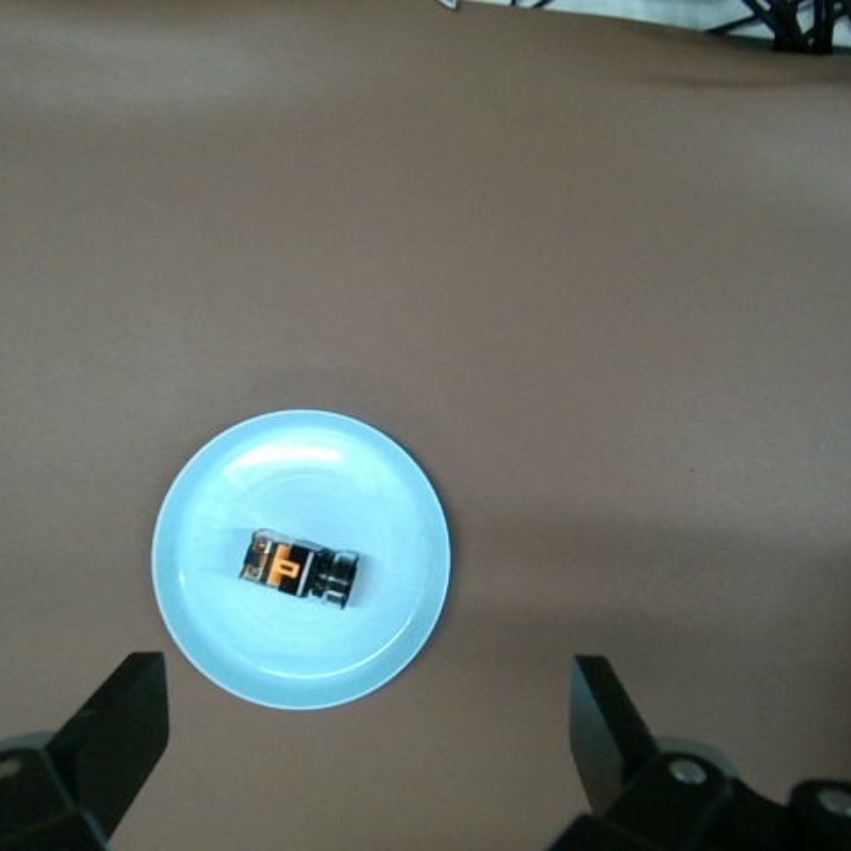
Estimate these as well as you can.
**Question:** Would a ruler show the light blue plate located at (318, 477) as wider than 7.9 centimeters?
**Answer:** Yes.

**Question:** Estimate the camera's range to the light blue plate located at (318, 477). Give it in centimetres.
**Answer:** 44.2 centimeters.

